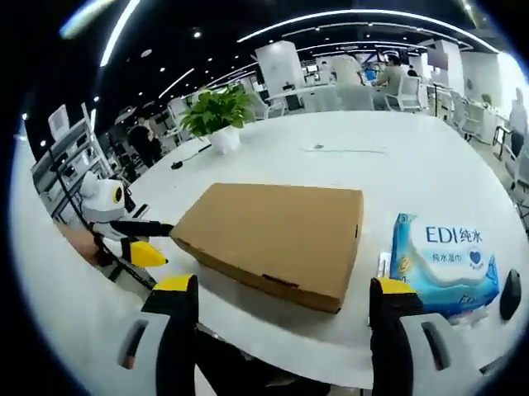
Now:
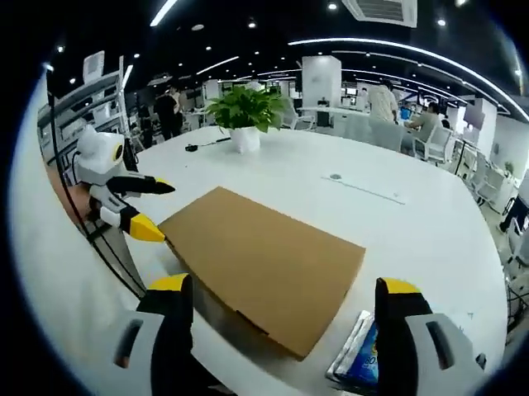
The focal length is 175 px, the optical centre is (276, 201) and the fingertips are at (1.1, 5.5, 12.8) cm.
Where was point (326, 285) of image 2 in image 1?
[335, 229]
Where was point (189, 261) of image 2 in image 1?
[208, 250]
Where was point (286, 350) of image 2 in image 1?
[319, 300]
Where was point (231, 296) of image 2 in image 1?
[255, 265]
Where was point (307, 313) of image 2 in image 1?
[327, 258]
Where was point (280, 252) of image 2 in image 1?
[286, 215]
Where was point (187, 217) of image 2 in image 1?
[194, 215]
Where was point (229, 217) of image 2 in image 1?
[231, 203]
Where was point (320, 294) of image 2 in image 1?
[333, 239]
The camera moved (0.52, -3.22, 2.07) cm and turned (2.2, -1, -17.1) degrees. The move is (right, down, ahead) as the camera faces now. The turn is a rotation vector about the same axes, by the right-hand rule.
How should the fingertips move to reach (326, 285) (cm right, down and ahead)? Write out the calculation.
Same point in image 1: (335, 229)
Lens distortion: too large to triangulate
Depth ~ 16.8 cm
Right of the camera ~ 5.3 cm
Down from the camera ~ 9.0 cm
Offset = (right, down, depth) - fingertips = (5.3, 9.0, 16.8) - (1.1, 5.5, 12.8) = (4.2, 3.5, 4.0) cm
Is that point where the fingertips would close? no
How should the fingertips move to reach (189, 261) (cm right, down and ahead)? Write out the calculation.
Same point in image 1: (208, 250)
Lens distortion: too large to triangulate
Depth ~ 19.8 cm
Right of the camera ~ -11.4 cm
Down from the camera ~ 7.7 cm
Offset = (right, down, depth) - fingertips = (-11.4, 7.7, 19.8) - (1.1, 5.5, 12.8) = (-12.5, 2.2, 7.0) cm
Is that point where the fingertips would close? no
